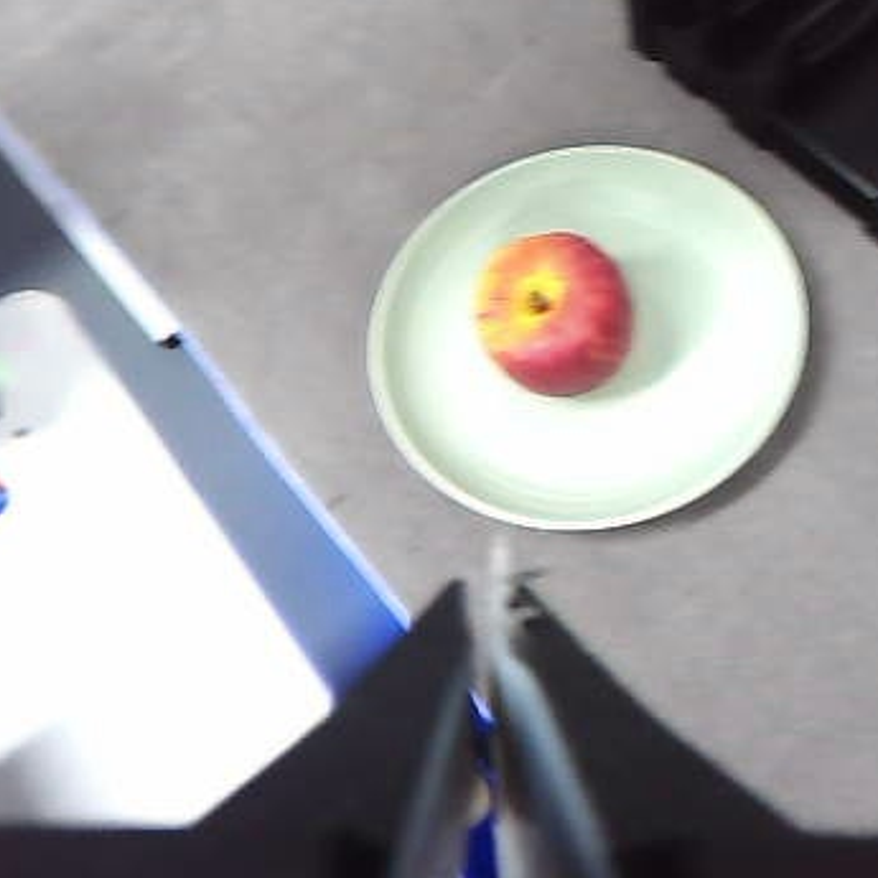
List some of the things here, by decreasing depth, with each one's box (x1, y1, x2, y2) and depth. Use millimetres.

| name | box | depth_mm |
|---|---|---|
| light green plate | [369, 145, 807, 529] | 528 |
| red apple | [476, 232, 634, 394] | 492 |

